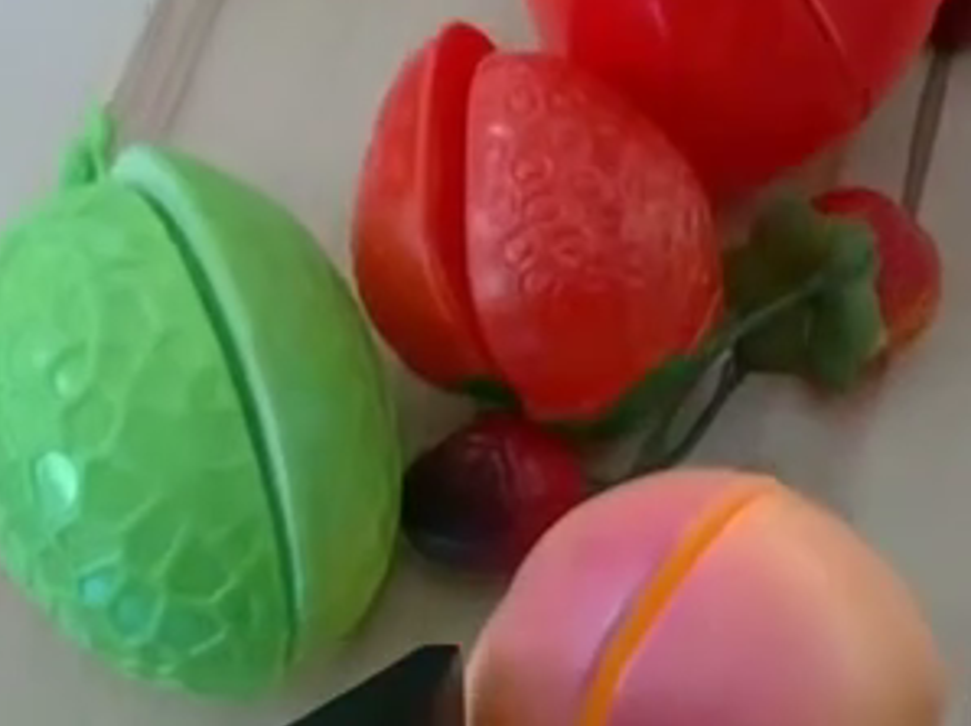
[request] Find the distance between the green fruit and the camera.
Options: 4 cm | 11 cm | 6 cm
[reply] 11 cm
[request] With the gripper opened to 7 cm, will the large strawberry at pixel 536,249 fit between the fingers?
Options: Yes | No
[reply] Yes
